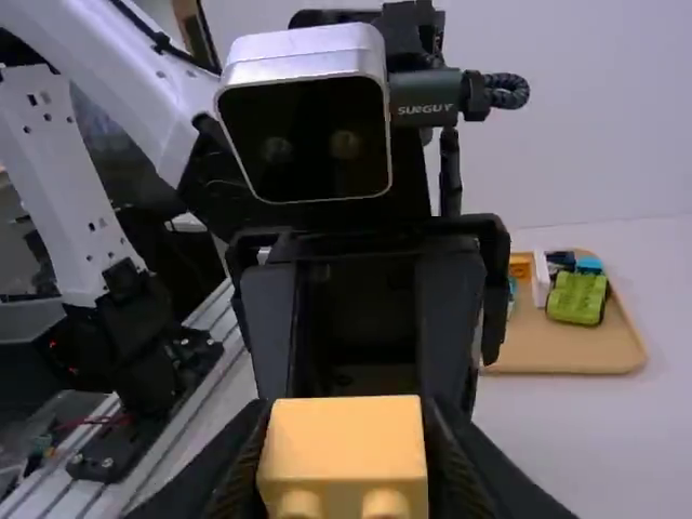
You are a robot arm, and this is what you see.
Query: What's the depth of the block at 344,448 in this frame?
(a) 7.7 centimetres (b) 15.3 centimetres
Result: a
Query: What's the depth of the spot at pixel 572,284 in this frame?
(a) 37.9 centimetres (b) 53.4 centimetres (c) 19.1 centimetres (d) 26.9 centimetres
Result: b
Query: What's the depth of the spot at pixel 653,74 in this frame?
(a) 60.9 centimetres (b) 30.6 centimetres
Result: a
